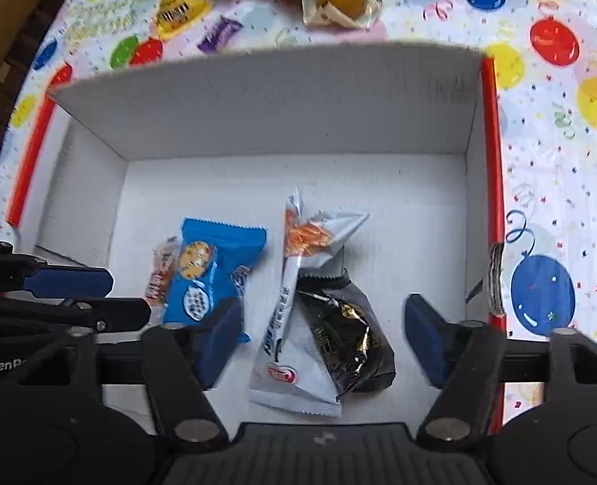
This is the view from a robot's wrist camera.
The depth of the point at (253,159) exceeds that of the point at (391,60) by 0.115 m.
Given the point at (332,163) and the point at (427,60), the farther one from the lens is the point at (332,163).
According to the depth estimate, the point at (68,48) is 0.415 m from the camera.
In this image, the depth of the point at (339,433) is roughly 0.058 m.
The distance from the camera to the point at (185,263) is 0.259 m.
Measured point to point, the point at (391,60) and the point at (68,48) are 0.415 m apart.
